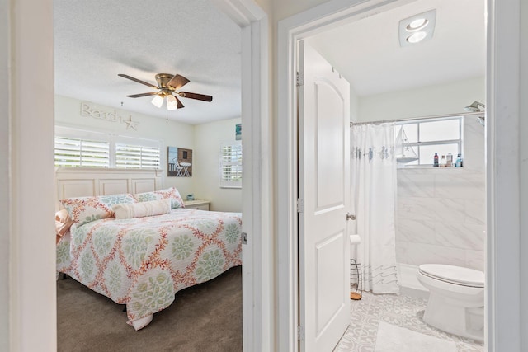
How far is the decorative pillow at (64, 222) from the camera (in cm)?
290.0
